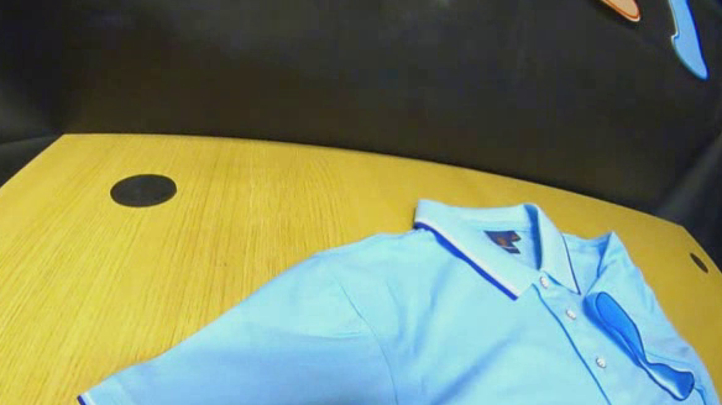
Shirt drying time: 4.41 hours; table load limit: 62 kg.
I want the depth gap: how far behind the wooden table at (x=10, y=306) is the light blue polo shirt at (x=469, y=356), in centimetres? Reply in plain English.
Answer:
About 6.4 cm.
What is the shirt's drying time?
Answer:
4.41 hours
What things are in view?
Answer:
Polo shirt, wooden table, dark backdrop, blue and orange objects
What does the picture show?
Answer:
A light blue polo shirt with dark trim lies on a wooden table in front of a dark backdrop.
